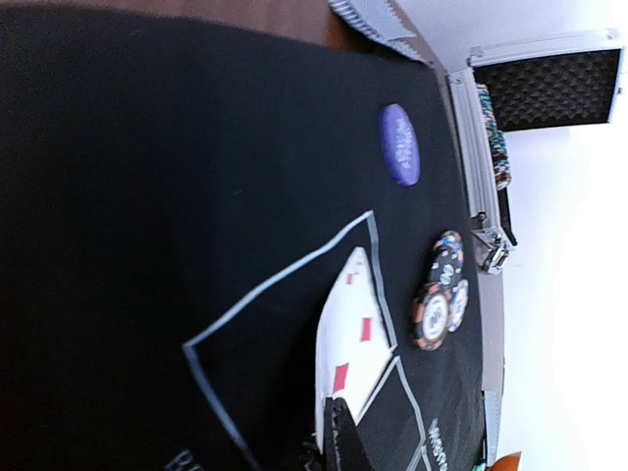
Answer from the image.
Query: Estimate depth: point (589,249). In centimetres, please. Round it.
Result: Approximately 46 cm.
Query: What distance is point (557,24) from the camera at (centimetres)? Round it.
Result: Roughly 32 cm from the viewpoint.
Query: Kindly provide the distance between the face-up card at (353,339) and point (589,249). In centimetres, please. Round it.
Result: 59 cm
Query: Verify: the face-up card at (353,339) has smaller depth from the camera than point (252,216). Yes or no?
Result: no
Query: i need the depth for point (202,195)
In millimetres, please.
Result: 75 mm or so.
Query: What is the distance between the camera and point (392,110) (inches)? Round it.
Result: Somewhere near 7 in.
